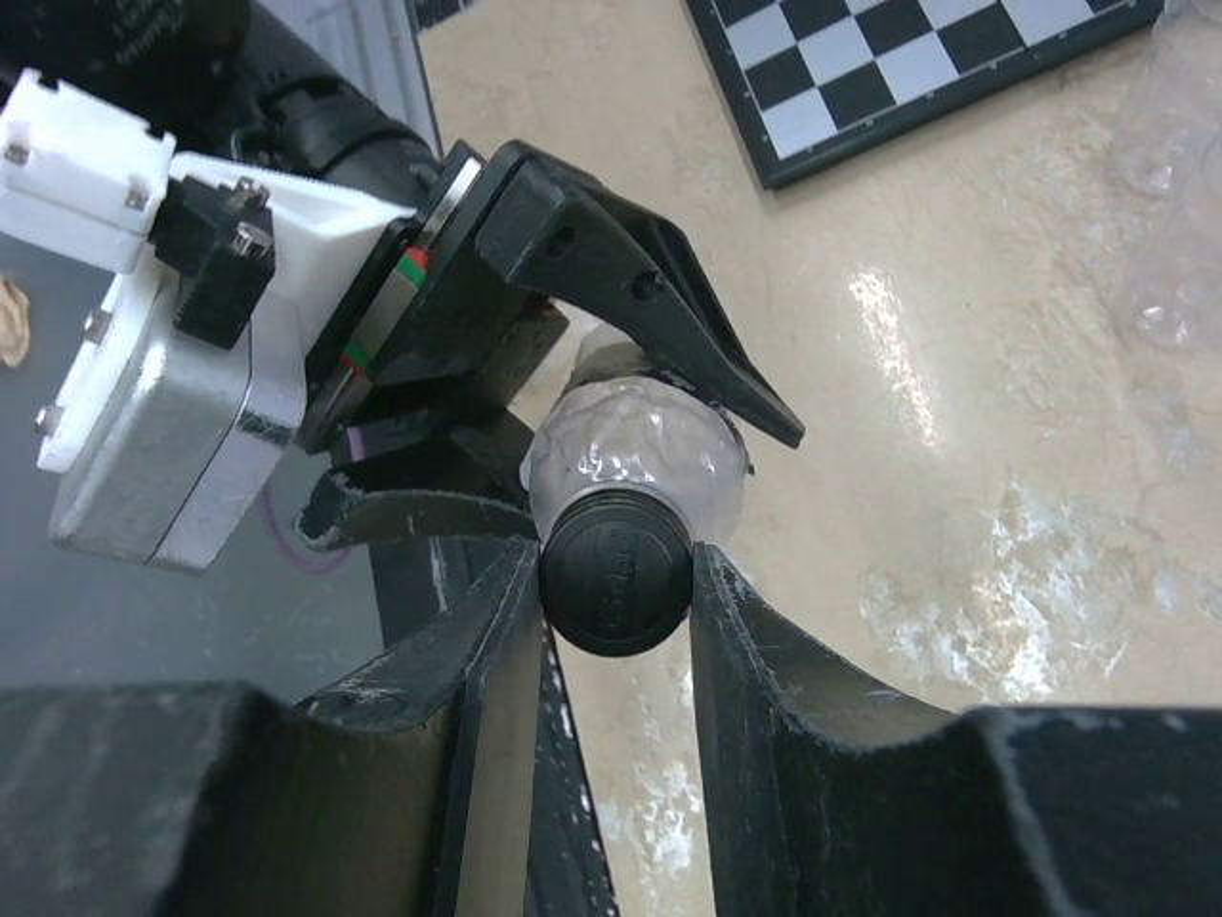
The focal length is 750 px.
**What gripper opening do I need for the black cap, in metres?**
0.025m

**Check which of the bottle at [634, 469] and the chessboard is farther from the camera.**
The chessboard

